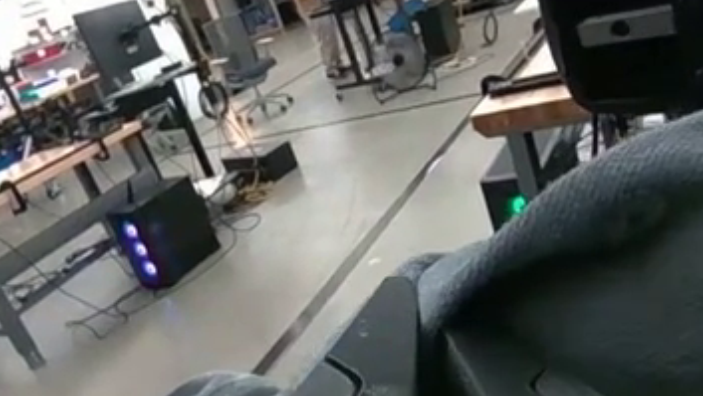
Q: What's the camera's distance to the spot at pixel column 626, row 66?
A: Approximately 21.7 centimetres.
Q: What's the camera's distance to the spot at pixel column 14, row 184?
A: Approximately 293.8 centimetres.
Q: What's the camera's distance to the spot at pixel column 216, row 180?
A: Approximately 432.6 centimetres.
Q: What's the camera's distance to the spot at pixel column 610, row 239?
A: Approximately 8.6 centimetres.
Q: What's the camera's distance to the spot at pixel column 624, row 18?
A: Approximately 20.5 centimetres.
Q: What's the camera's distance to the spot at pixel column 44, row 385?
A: Approximately 288.5 centimetres.
